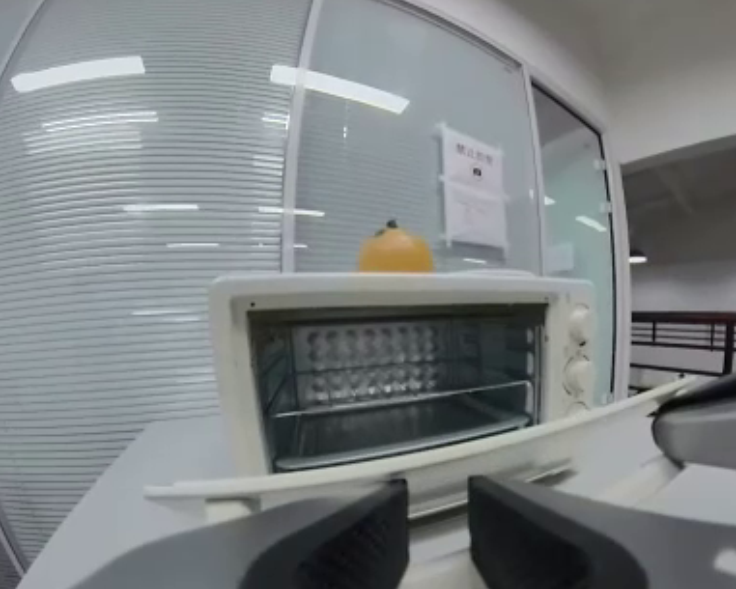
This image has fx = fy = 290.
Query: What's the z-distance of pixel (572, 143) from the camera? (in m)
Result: 1.465 metres
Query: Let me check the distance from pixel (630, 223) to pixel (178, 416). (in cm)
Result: 652.0 centimetres
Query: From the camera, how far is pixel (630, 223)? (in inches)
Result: 160.3 inches
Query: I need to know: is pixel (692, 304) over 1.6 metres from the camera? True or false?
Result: true
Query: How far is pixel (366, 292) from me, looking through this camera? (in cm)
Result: 24.9 centimetres
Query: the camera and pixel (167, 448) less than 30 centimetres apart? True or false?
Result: false
